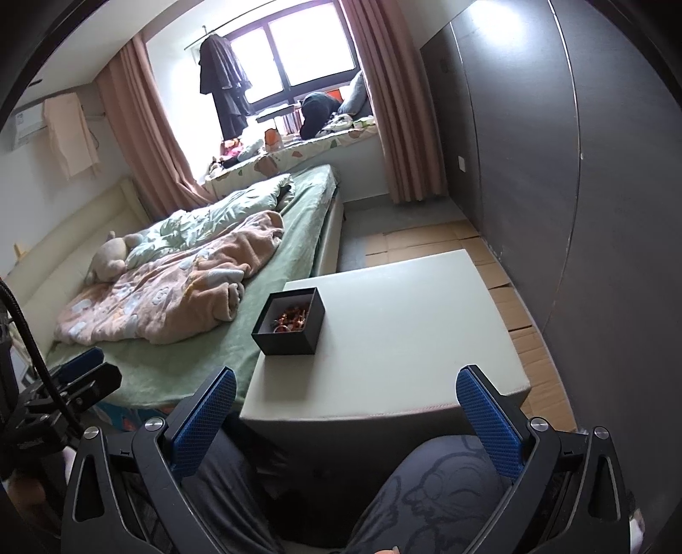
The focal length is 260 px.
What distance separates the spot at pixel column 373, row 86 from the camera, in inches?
50.6 in.
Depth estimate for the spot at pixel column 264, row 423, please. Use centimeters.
Around 36.3 cm.
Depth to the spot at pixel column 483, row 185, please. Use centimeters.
Roughly 110.3 cm from the viewpoint.
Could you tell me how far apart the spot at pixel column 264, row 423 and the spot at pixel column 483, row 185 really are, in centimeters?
Approximately 133.2 cm.
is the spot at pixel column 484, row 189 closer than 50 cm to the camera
nope
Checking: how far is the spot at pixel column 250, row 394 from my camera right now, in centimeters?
Approximately 40.6 cm.
